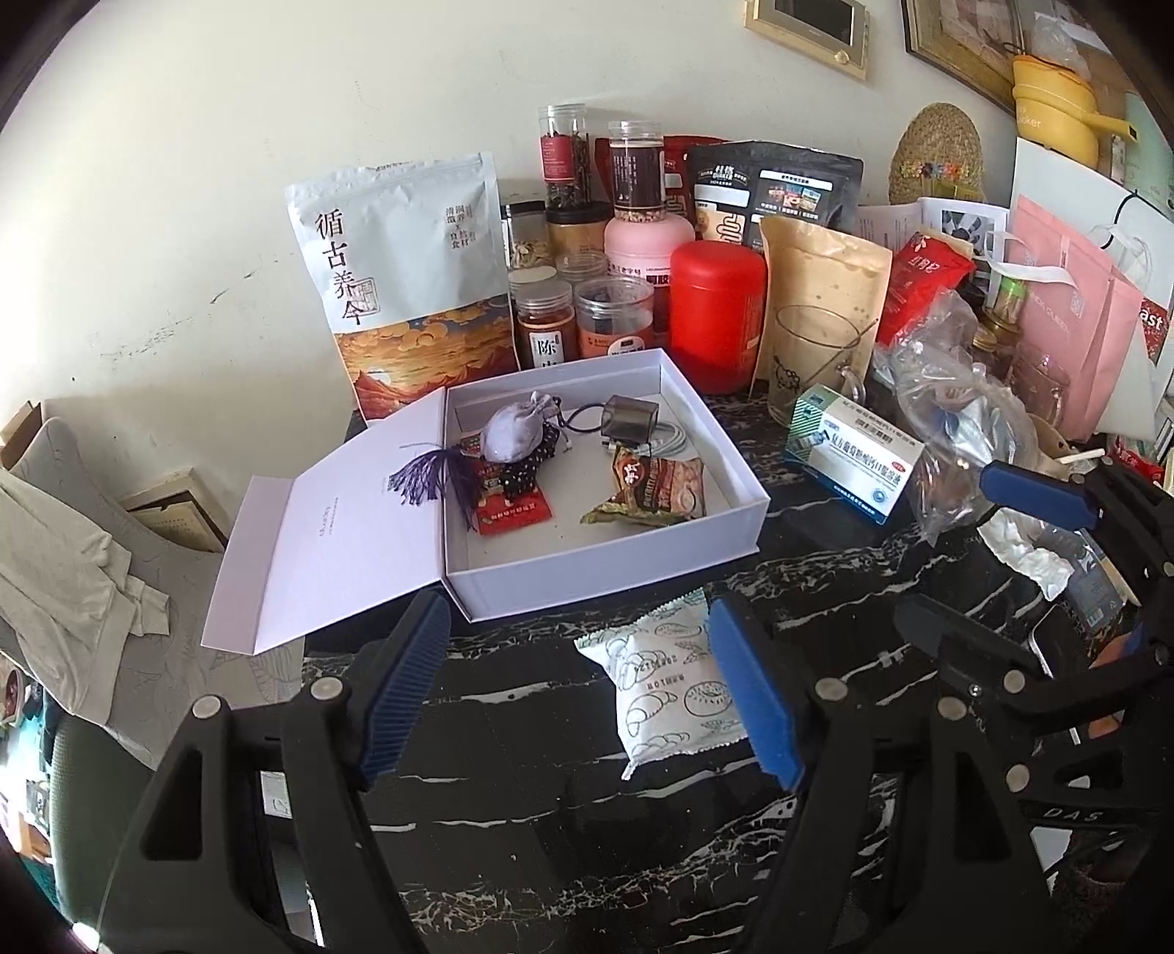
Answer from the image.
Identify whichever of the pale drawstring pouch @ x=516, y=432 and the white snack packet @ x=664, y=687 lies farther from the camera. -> the pale drawstring pouch
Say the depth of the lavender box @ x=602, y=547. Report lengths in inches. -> 11.0 inches
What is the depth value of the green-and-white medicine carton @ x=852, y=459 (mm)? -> 333 millimeters
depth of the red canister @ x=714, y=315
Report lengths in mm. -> 411 millimeters
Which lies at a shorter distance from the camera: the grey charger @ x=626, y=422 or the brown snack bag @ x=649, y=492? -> the brown snack bag
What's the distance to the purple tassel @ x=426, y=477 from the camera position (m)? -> 0.332 meters
